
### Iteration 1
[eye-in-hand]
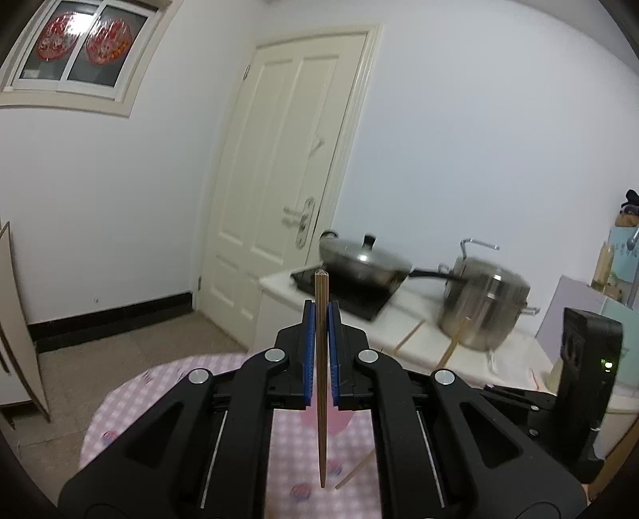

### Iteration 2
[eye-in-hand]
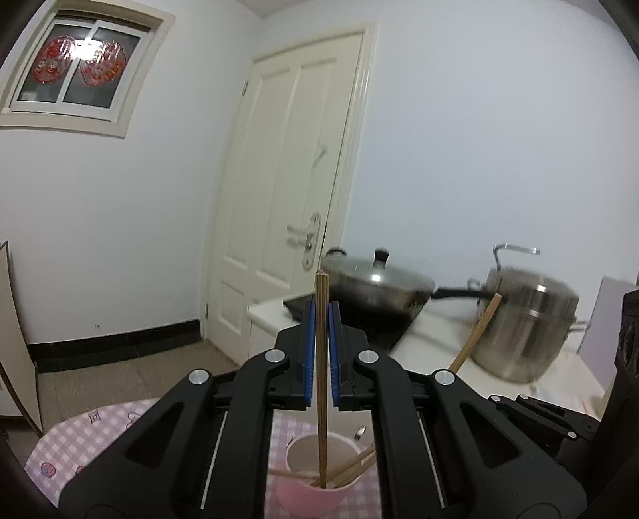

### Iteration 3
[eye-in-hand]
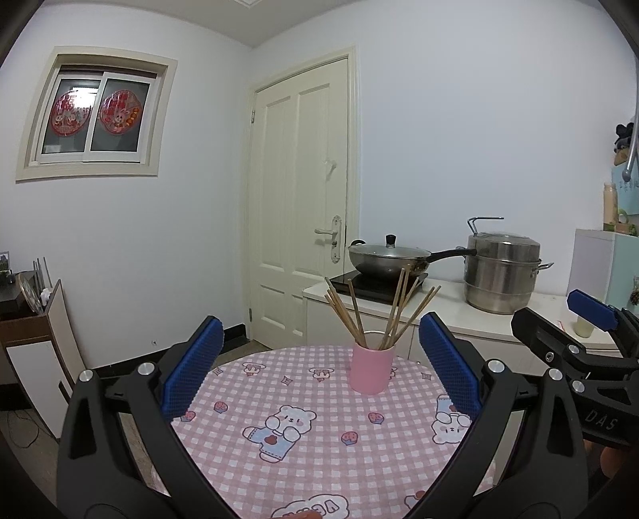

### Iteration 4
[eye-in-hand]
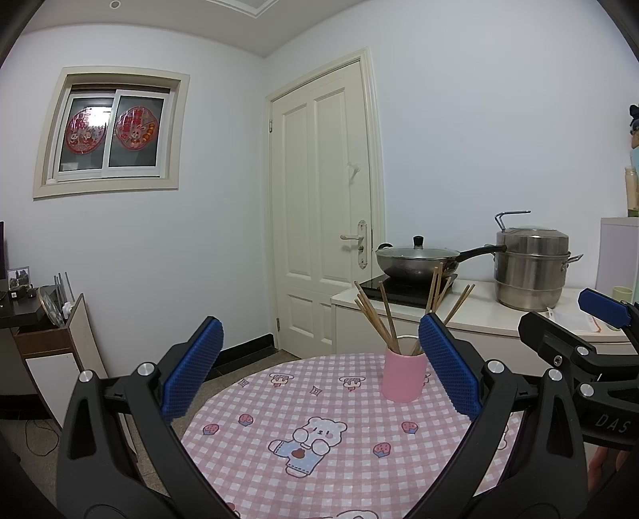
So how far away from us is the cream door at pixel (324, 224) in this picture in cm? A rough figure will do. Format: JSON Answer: {"estimate_cm": 144}
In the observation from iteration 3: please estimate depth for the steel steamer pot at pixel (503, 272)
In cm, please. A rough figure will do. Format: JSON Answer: {"estimate_cm": 57}
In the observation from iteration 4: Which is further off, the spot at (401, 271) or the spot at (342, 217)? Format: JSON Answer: {"estimate": "spot at (342, 217)"}
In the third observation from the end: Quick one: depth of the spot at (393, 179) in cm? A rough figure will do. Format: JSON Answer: {"estimate_cm": 85}
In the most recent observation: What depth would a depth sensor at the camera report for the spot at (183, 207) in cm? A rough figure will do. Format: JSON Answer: {"estimate_cm": 136}
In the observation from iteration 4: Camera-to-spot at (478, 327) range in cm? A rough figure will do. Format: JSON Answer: {"estimate_cm": 50}
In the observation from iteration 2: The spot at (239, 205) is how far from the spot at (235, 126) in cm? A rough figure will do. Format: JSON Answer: {"estimate_cm": 53}
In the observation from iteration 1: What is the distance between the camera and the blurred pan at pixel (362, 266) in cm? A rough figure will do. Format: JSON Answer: {"estimate_cm": 67}
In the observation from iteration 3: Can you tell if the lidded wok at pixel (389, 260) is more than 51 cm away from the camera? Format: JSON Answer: {"estimate": true}
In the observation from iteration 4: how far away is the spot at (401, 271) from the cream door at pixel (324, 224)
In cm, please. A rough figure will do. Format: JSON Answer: {"estimate_cm": 75}
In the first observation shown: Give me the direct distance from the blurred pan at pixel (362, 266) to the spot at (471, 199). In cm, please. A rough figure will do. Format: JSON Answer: {"estimate_cm": 55}
